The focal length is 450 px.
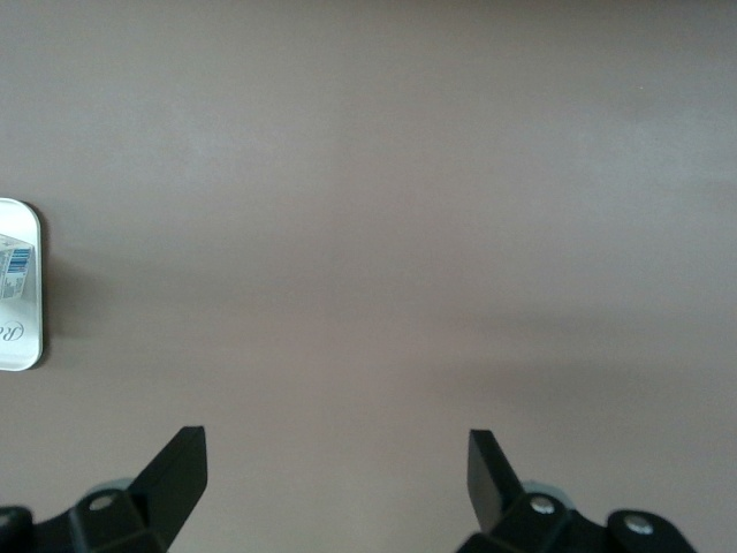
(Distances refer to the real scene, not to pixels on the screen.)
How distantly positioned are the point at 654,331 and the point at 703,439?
0.555 feet

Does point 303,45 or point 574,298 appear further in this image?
point 574,298

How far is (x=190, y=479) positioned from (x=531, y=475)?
1.888ft

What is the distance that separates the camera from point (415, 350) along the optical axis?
0.575 m

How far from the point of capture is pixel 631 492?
603mm

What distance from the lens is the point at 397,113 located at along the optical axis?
52.8 centimetres

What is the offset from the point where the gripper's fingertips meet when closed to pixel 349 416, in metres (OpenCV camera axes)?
(-0.018, 0.123, 0.426)

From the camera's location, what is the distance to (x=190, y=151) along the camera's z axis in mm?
537

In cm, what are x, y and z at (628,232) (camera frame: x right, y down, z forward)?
(31.8, -5.7, 54.8)

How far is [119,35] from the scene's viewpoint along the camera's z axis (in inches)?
20.34

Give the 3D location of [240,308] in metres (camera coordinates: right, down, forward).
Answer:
(-0.167, 0.038, 0.568)

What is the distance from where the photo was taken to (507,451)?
595 millimetres

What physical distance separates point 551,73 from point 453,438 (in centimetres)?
47.2

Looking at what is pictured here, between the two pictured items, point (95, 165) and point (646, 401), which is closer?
point (95, 165)

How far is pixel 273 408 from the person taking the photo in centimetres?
58.9

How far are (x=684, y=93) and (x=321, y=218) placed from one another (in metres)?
0.456

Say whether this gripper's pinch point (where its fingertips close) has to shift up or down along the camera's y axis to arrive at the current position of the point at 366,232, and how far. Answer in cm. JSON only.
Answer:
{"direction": "up", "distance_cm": 11.7}

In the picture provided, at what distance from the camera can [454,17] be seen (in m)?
0.511

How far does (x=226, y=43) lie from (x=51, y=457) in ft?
1.937

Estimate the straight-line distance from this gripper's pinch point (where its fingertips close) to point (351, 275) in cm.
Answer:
40.1

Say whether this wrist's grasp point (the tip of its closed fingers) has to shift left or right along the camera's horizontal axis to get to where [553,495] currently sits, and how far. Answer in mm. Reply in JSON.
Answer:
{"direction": "right", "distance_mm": 55}

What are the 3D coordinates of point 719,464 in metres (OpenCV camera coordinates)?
(0.469, 0.251, 0.596)

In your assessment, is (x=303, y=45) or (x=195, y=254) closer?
(x=303, y=45)

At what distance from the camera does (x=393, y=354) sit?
575 millimetres

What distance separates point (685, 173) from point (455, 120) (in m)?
0.289
